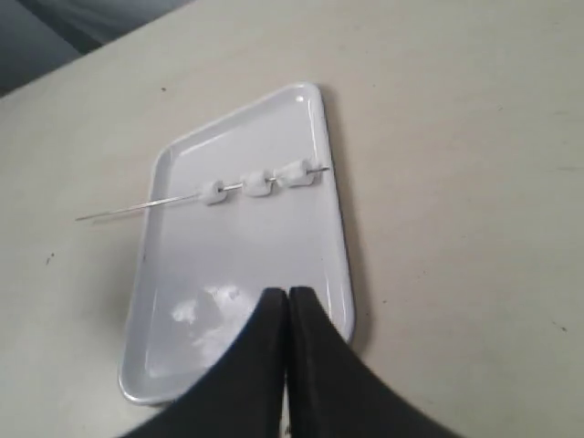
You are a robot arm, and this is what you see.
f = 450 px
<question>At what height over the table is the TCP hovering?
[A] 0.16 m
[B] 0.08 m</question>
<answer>A</answer>
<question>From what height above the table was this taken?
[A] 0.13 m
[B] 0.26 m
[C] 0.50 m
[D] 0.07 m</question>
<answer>B</answer>
